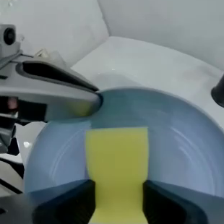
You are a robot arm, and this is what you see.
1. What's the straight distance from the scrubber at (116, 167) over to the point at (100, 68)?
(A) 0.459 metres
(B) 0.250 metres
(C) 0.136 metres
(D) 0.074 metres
B
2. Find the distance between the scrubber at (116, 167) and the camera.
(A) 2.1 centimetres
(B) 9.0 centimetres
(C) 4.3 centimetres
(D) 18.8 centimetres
B
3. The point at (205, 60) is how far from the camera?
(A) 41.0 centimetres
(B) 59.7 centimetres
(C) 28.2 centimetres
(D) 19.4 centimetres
D
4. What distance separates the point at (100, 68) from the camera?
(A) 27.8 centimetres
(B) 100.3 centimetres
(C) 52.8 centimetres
A
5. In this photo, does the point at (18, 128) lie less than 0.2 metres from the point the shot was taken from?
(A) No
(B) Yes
A
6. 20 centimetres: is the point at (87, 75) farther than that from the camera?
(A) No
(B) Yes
B
